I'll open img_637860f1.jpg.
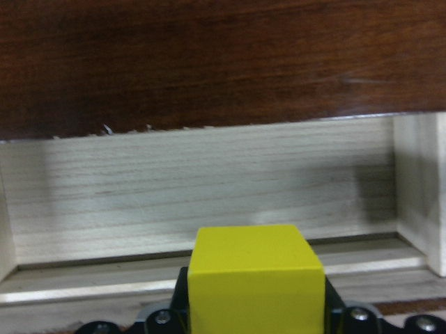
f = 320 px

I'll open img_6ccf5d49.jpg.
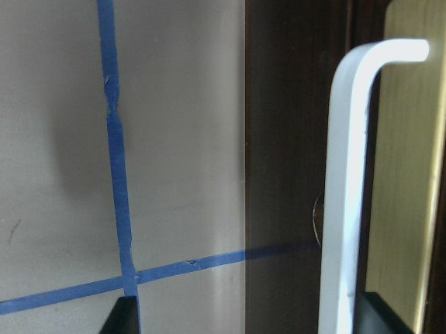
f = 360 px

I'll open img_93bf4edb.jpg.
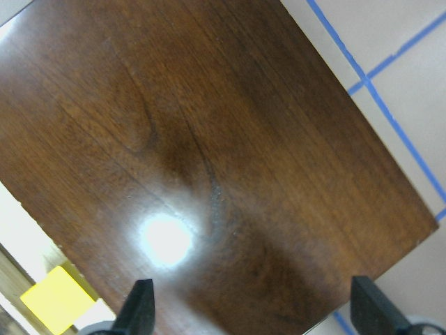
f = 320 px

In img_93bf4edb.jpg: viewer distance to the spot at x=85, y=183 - 27.4 cm.
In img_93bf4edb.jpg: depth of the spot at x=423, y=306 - 51.1 cm.
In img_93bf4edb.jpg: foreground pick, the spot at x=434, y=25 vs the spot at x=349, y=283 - The spot at x=349, y=283.
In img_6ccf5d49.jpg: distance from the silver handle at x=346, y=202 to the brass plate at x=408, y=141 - 3.3 cm.
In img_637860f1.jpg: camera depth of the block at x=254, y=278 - 12.0 cm.
